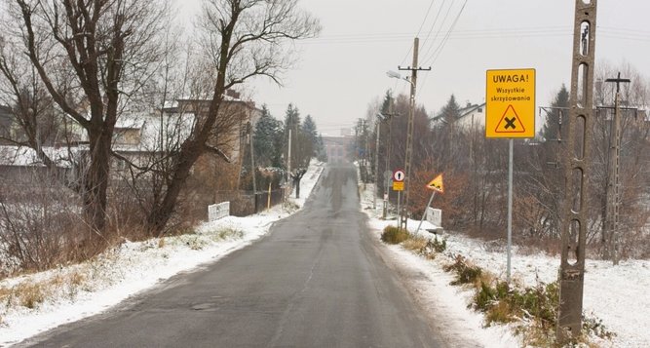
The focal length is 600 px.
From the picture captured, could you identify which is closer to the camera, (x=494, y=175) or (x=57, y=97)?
(x=57, y=97)

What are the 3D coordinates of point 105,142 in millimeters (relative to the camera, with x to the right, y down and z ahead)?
(-7755, -1103, 21375)

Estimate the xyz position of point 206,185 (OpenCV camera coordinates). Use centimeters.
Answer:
(-795, 78, 4041)

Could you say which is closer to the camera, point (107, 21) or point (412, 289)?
point (412, 289)

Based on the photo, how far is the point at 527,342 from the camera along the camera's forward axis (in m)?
6.89

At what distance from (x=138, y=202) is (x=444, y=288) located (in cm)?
1483

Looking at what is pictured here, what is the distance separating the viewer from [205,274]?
42.4 feet

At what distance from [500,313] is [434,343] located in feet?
4.91

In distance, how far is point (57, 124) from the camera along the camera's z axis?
2389 cm

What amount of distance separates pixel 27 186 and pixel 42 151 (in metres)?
2.35

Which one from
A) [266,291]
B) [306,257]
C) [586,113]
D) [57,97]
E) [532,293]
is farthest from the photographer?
[57,97]

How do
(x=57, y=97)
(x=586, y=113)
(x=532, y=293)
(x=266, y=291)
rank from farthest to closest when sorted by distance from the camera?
(x=57, y=97) → (x=266, y=291) → (x=532, y=293) → (x=586, y=113)

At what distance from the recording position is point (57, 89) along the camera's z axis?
2178 centimetres

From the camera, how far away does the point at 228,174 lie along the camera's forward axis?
50406 mm

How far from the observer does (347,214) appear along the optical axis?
181 ft

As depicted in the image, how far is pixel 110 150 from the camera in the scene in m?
21.7

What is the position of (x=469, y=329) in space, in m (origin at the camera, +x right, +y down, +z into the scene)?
(1.94, 2.10, 8.14)

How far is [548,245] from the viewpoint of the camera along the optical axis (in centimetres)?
3312

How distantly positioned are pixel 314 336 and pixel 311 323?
776 millimetres

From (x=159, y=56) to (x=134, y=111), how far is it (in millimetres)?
2938

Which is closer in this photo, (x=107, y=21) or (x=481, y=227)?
(x=107, y=21)

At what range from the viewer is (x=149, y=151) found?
24328 millimetres

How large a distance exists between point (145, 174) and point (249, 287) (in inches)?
581
